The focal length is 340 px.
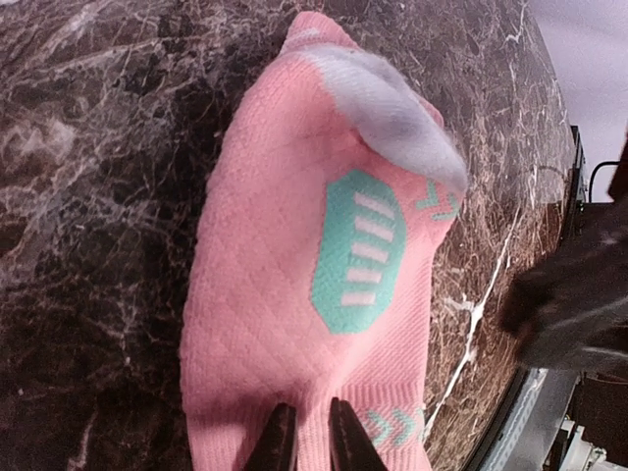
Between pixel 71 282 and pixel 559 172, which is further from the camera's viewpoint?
pixel 559 172

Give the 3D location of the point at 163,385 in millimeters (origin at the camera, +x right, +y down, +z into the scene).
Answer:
(-40, 42, 83)

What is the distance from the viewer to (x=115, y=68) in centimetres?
7.2

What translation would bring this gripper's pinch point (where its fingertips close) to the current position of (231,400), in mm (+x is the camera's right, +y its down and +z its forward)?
(-22, -12, -14)

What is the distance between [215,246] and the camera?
0.07 metres

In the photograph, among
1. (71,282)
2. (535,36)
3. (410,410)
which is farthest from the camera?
(535,36)

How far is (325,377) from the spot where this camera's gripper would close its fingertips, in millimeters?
13

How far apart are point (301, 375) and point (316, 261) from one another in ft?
0.11

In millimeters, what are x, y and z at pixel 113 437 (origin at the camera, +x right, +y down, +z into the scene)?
(-55, 57, 73)

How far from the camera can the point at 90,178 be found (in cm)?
7.1

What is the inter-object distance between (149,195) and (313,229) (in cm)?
4.4

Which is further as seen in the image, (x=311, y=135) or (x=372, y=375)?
(x=372, y=375)

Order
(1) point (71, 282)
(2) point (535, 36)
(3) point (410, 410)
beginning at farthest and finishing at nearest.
1. (2) point (535, 36)
2. (3) point (410, 410)
3. (1) point (71, 282)

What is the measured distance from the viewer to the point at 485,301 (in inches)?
7.45

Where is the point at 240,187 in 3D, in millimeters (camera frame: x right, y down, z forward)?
(-14, -11, 73)

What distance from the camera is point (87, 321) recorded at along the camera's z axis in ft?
0.23

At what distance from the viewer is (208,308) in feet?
0.24

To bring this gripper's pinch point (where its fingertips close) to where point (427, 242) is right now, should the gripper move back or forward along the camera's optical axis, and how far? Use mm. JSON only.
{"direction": "forward", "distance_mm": 28}

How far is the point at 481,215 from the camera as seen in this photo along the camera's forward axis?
7.15 inches

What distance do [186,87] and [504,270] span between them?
8.73 inches

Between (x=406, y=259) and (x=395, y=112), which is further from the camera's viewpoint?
(x=406, y=259)

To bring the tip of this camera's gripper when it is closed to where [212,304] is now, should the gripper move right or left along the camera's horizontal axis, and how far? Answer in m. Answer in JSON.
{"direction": "left", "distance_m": 0.024}

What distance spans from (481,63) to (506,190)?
0.300ft

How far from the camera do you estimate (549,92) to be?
31.2 cm

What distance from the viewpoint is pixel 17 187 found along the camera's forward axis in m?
0.06

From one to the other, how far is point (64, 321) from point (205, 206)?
0.156ft
